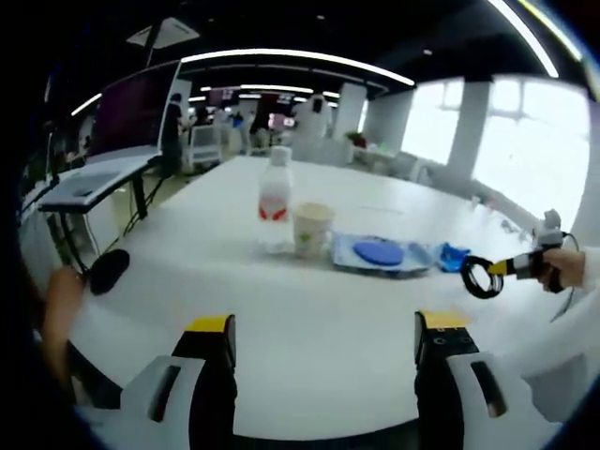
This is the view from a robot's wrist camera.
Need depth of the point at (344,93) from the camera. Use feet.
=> Approximately 15.5 feet
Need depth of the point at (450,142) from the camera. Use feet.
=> Approximately 8.6 feet
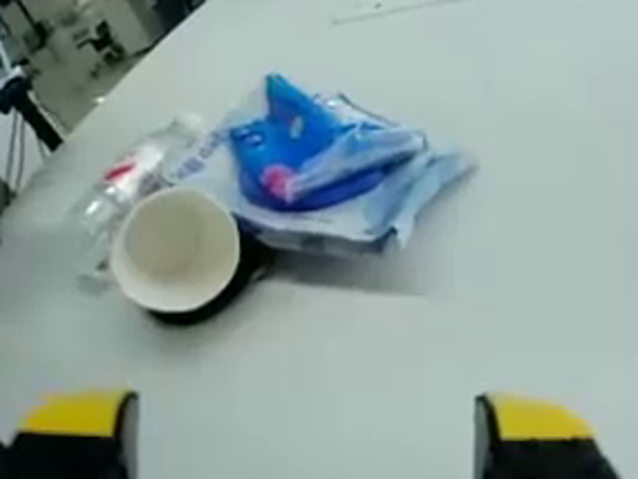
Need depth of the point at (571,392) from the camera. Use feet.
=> Approximately 0.6 feet
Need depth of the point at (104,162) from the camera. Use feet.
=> Approximately 1.8 feet
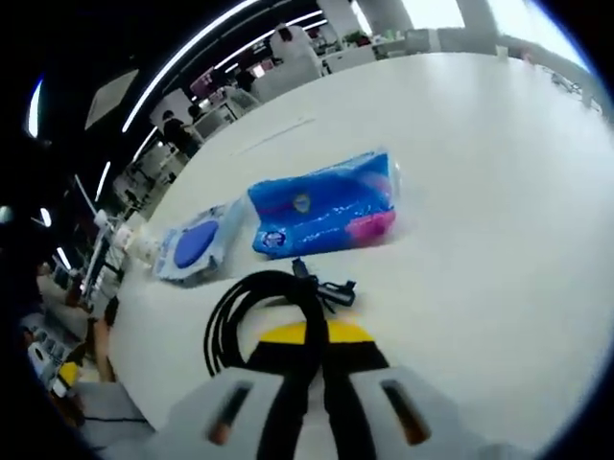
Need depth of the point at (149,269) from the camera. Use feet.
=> Approximately 1.1 feet
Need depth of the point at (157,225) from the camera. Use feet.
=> Approximately 1.6 feet
